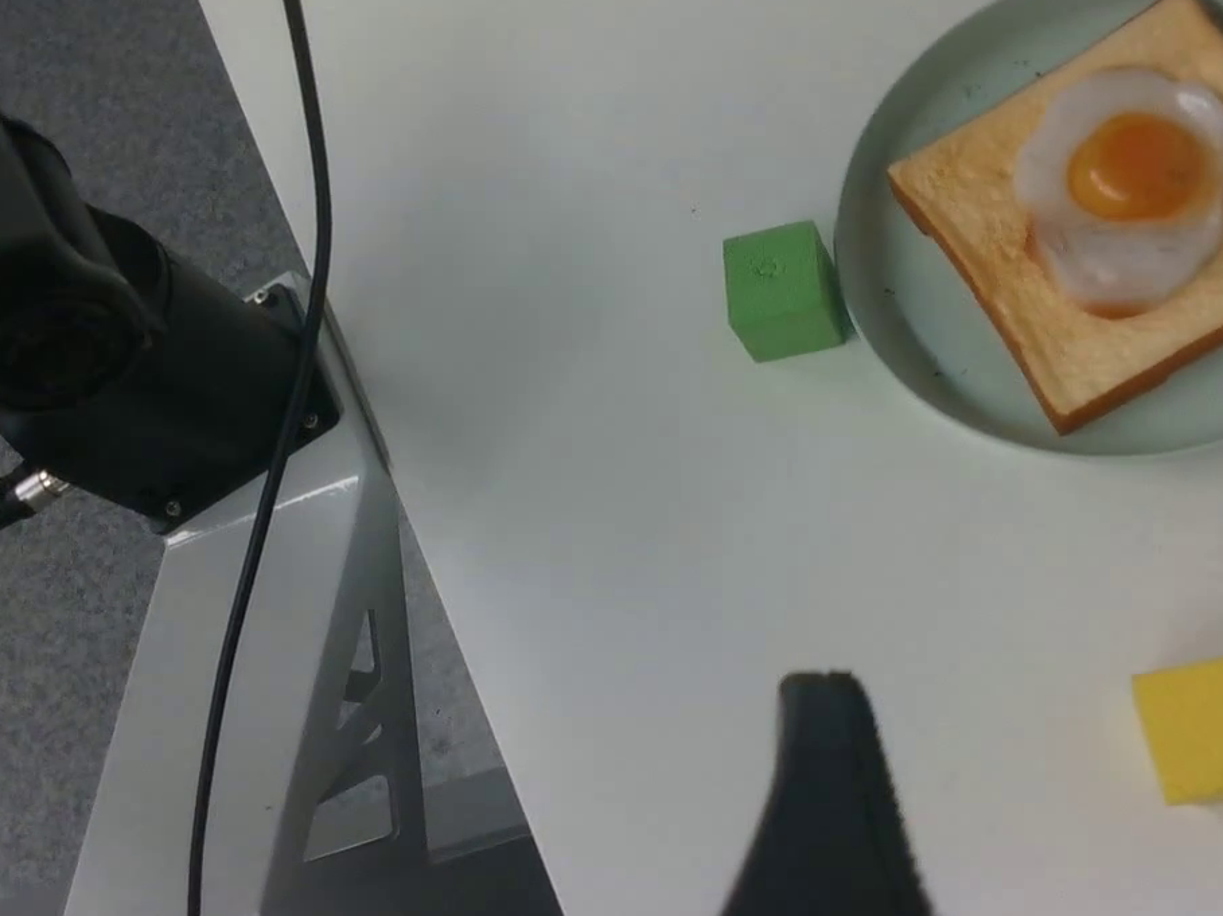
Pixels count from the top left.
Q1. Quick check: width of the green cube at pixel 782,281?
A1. 0.04m.

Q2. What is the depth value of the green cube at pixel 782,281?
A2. 0.43m.

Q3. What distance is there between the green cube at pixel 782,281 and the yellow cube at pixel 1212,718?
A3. 0.19m.

